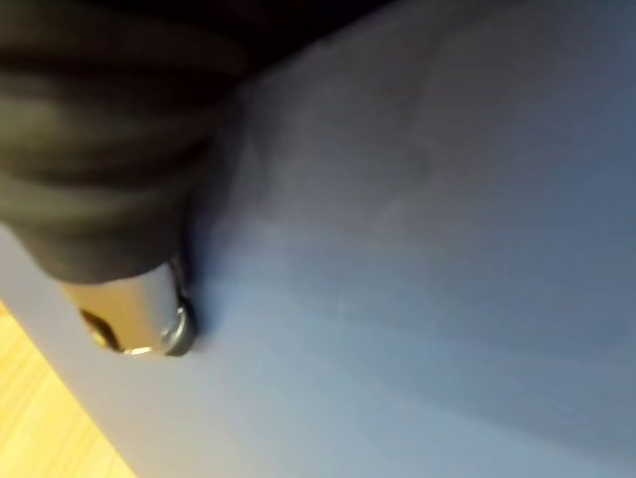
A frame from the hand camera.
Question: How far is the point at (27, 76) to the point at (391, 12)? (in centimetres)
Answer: 9.2 cm

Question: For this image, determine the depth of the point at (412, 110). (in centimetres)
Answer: 9.6 cm

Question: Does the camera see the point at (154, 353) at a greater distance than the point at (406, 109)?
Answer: yes

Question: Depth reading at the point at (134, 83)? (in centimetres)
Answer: 7.9 cm

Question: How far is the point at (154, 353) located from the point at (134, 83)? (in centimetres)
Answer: 9.9 cm

